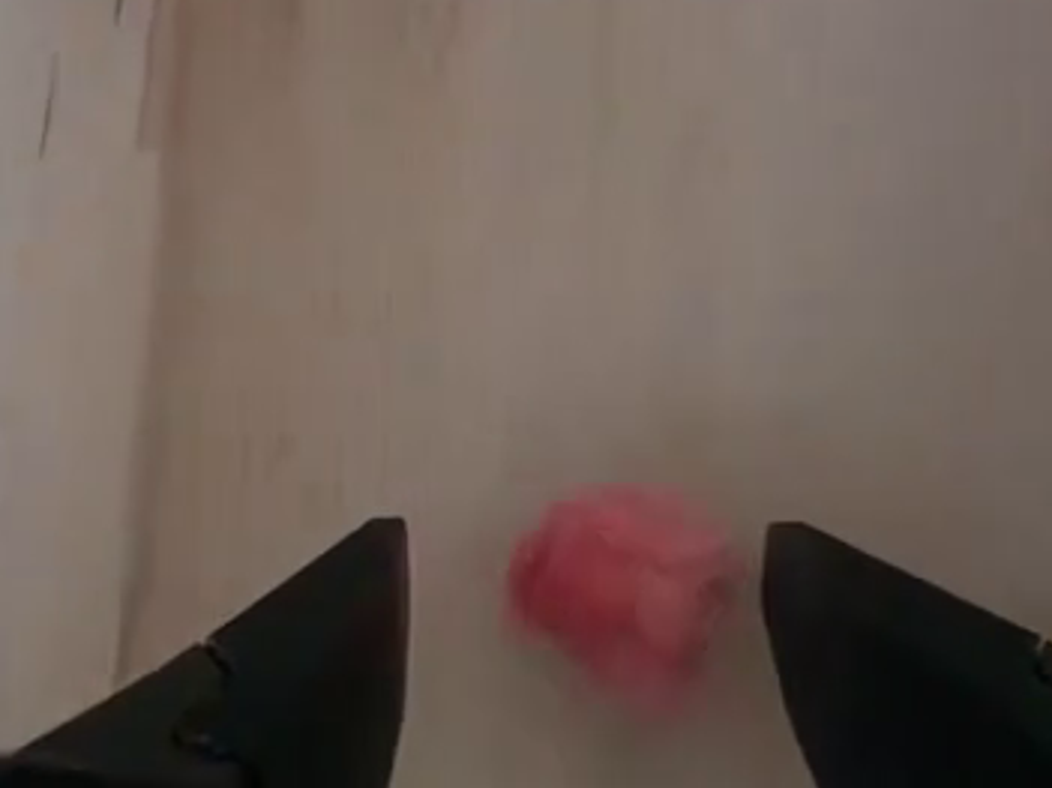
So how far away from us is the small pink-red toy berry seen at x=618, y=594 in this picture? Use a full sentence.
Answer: The distance from the camera to the small pink-red toy berry seen at x=618, y=594 is 12.2 centimeters.
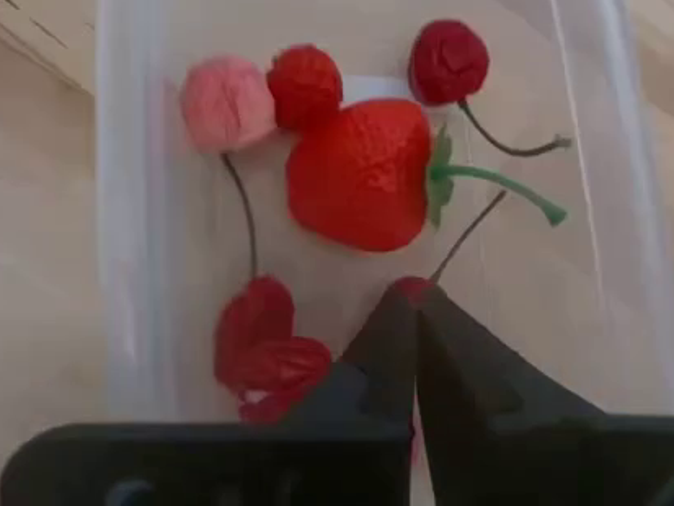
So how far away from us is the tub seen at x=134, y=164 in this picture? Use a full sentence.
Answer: The distance from the camera to the tub seen at x=134, y=164 is 15.2 centimeters.
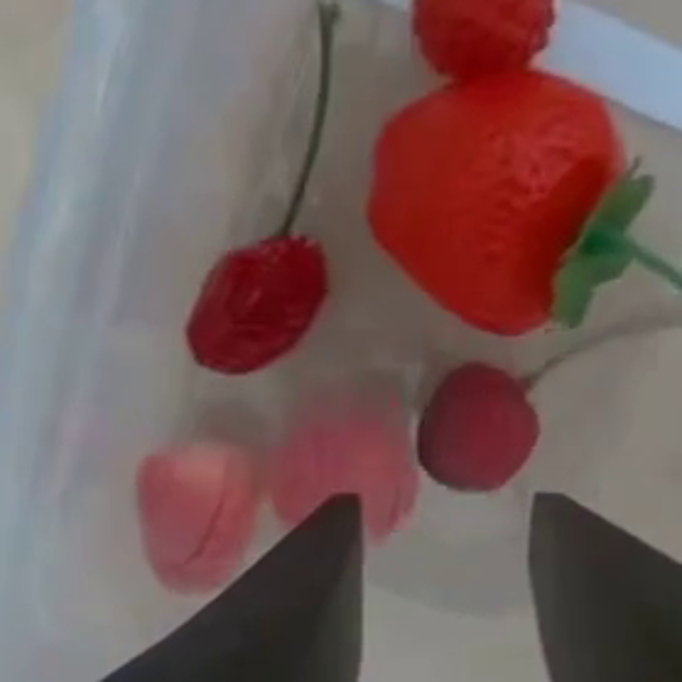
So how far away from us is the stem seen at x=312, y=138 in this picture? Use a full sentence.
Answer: The distance from the camera to the stem seen at x=312, y=138 is 14.8 centimeters.
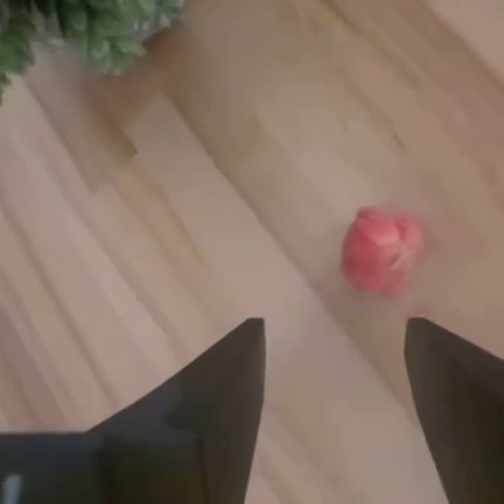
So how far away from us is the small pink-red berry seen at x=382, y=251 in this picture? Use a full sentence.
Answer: The distance from the camera to the small pink-red berry seen at x=382, y=251 is 14.7 centimeters.
